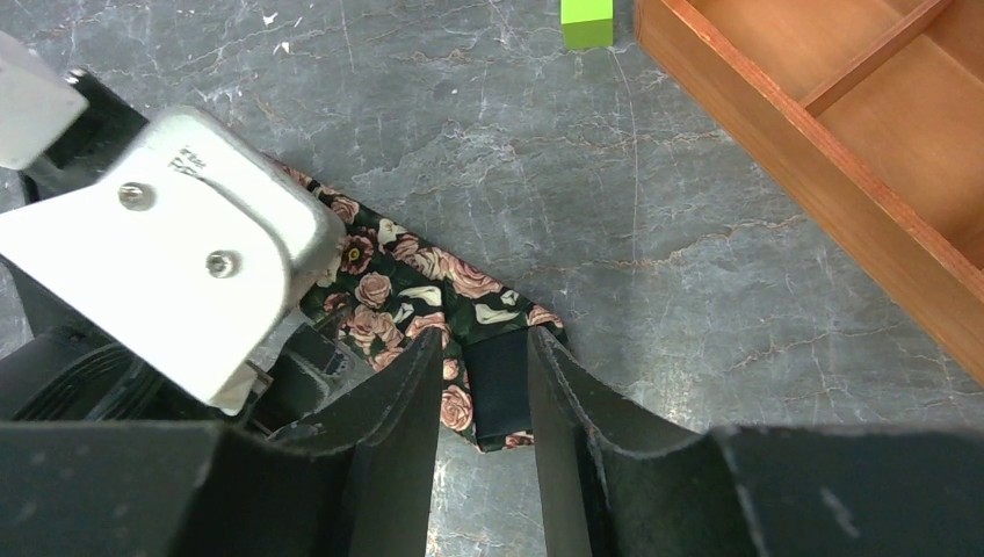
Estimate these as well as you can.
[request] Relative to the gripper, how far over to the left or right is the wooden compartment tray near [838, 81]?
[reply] 5.3 inches to the right
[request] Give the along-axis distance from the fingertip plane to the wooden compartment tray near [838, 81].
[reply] 3.9 inches
